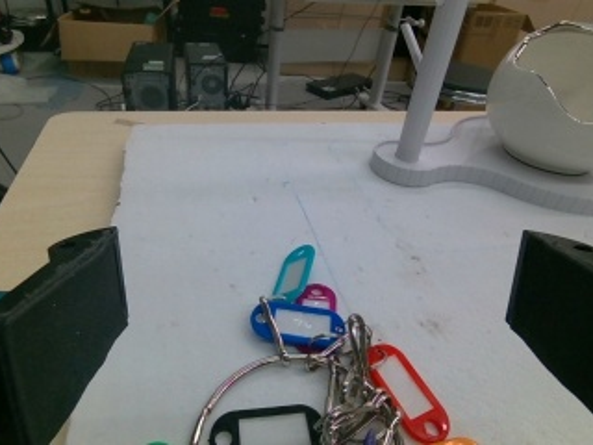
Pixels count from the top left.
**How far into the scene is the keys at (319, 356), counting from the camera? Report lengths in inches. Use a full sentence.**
The distance between the lens and the keys at (319, 356) is 7.6 inches.

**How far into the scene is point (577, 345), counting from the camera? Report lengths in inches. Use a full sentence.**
The distance between the lens and point (577, 345) is 3.0 inches.

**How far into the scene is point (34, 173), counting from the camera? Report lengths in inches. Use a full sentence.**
The distance between the lens and point (34, 173) is 13.1 inches.

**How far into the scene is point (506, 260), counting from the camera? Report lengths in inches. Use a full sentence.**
The distance between the lens and point (506, 260) is 10.9 inches.

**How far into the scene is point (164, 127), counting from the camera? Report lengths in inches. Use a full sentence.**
The distance between the lens and point (164, 127) is 15.1 inches.

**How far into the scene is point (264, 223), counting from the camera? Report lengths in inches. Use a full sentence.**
The distance between the lens and point (264, 223) is 11.0 inches.

